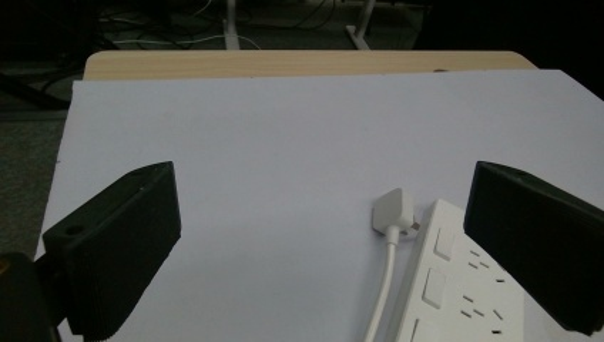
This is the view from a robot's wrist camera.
What's the distance from my viewpoint to the surface at (x=561, y=314)?
Answer: ~7.0cm
Between the surface at (x=469, y=99) and the surface at (x=493, y=153), which is at greater depth?
Answer: the surface at (x=469, y=99)
I'd like the distance from the camera to the surface at (x=550, y=97).
Answer: ~50.6cm
depth from camera for the surface at (x=173, y=90)
Answer: ~36.4cm
Is the surface at (x=376, y=113) nearer the camera than the surface at (x=359, y=285), or is it the reverse?
Answer: the surface at (x=359, y=285)
how far between the surface at (x=469, y=99) and the surface at (x=376, y=113)
Answer: ~16.6cm
Estimate the distance that separates the surface at (x=173, y=90) and the surface at (x=550, y=97).
Answer: ~58.1cm
Can you measure the surface at (x=493, y=153) to the surface at (x=359, y=285)?
Answer: ~26.2cm
